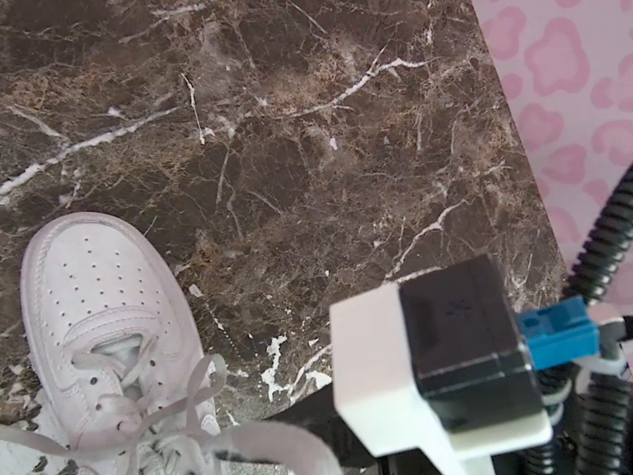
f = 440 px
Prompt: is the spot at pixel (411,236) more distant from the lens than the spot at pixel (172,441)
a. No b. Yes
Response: b. Yes

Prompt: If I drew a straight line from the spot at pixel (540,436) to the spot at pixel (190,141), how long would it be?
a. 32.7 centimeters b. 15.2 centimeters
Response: a. 32.7 centimeters

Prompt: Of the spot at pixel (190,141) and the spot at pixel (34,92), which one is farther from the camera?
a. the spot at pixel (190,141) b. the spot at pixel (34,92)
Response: a. the spot at pixel (190,141)

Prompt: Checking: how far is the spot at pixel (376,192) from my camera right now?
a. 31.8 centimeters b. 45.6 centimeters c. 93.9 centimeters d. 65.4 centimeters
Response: b. 45.6 centimeters

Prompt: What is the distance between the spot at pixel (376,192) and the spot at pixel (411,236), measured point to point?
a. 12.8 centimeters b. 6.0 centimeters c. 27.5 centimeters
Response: b. 6.0 centimeters

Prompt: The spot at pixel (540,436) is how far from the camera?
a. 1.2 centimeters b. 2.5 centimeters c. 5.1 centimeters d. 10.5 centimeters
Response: d. 10.5 centimeters

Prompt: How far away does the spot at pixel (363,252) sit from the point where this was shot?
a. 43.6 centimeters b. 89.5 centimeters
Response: a. 43.6 centimeters

